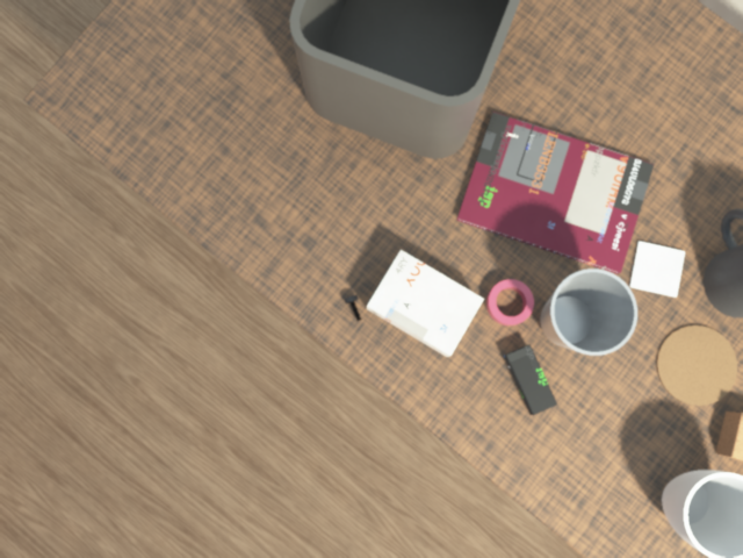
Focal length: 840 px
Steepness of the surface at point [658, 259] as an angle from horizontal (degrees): 0
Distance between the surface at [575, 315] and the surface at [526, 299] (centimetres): 5.9
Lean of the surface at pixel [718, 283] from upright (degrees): 0
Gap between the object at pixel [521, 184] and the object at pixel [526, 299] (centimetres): 4.5
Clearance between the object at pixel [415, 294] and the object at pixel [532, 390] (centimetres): 5.1
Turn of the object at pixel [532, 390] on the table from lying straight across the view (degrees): 66
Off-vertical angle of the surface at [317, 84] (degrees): 0
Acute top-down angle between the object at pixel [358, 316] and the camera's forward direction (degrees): 21
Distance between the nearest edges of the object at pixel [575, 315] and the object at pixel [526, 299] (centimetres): 1.1
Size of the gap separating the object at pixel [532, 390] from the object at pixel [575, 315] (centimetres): 2.1
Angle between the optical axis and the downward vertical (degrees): 7
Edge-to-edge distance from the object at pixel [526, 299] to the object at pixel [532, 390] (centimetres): 2.5
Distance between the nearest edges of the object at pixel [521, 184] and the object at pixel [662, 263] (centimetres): 1.0
